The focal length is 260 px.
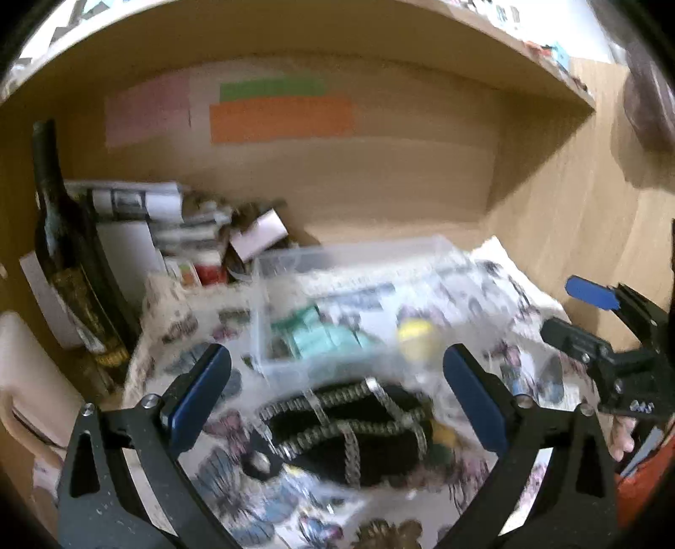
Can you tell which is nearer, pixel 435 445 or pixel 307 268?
pixel 435 445

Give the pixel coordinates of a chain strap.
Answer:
[346,431]

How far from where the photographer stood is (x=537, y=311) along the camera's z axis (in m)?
0.323

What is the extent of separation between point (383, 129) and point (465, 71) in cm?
17.2

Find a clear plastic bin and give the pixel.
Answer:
[350,270]

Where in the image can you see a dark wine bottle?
(63, 237)

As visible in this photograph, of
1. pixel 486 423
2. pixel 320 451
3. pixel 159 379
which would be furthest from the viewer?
pixel 159 379

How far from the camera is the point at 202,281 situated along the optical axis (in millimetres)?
291

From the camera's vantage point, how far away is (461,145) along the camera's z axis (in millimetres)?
403

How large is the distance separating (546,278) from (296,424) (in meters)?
0.469

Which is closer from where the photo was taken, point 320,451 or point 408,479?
point 320,451

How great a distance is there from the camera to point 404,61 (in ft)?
0.932

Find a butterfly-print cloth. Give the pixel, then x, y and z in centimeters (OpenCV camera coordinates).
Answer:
[203,334], at (-16.0, 7.2, 27.3)

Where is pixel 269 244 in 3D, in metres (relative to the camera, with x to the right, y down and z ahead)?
(-0.091, -0.038, 0.338)

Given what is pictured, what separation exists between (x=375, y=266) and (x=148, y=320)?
0.320 metres

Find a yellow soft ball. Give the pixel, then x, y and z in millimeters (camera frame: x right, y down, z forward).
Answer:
(416, 338), at (63, 53, 199)

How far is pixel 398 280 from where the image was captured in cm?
38.4

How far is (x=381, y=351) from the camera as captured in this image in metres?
0.197

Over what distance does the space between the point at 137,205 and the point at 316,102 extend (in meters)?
0.269

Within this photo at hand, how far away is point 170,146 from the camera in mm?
280

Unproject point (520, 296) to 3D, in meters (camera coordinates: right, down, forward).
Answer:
(0.302, 0.039, 0.350)

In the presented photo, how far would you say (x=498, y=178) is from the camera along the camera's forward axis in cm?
44.0
